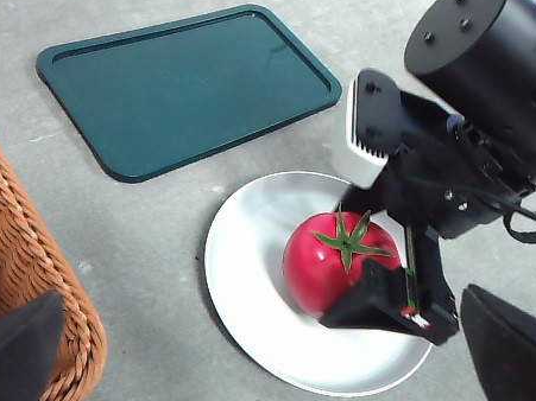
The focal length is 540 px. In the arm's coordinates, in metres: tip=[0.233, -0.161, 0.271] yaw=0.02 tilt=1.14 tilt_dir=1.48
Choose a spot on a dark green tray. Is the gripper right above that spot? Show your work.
Dark green tray: at (187, 84)
Where the gripper would land: below the picture
Offset right in the picture ≈ -0.029 m
Offset up in the picture ≈ 0.366 m
Picture right, in the arm's axes = (cos(yaw), sin(yaw)) = (cos(0.02), sin(0.02)) = (1.000, 0.020)
Picture up, in the arm's axes = (-sin(yaw), cos(yaw)) = (-0.020, 1.000)
Move = offset right × picture right + offset up × picture up = -0.029 × (1.000, 0.020) + 0.366 × (-0.020, 1.000) = (-0.036, 0.365) m
Goal = tip + move = (0.233, -0.161) + (-0.036, 0.365) = (0.197, 0.204) m
Distance to move = √((-0.036)² + 0.365²) = 0.367 m
Lined up (within 0.02 m)? 0.367 ≥ 0.02, so no
